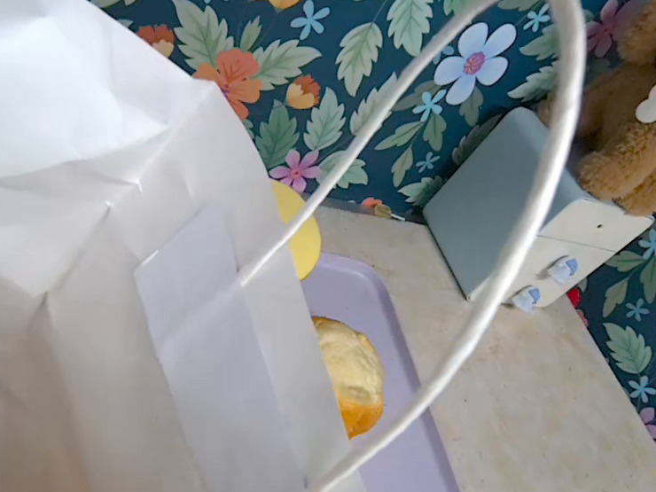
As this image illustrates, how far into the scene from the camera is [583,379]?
774 millimetres

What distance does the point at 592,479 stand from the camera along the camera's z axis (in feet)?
2.13

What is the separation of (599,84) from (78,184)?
626 mm

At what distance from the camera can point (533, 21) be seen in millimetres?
640

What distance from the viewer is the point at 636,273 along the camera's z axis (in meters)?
0.86

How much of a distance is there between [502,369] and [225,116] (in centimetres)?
57.2

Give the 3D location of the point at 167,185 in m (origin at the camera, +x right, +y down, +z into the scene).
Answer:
(-0.052, -0.017, 0.189)

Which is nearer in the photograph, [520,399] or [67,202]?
[67,202]

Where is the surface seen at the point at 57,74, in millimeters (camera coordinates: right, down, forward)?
(-76, -43, 166)

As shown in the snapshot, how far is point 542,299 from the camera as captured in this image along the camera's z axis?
2.532 feet

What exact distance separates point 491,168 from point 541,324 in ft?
0.74

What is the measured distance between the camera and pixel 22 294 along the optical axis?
0.721ft

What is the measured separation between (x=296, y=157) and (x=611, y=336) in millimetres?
528

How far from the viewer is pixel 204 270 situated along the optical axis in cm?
17.5

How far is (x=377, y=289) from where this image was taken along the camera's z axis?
2.125 ft

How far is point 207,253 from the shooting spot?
17.6 centimetres

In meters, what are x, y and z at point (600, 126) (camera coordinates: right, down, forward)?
(0.289, -0.114, 0.687)

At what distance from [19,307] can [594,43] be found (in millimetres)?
656

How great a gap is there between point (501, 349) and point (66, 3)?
2.081 ft
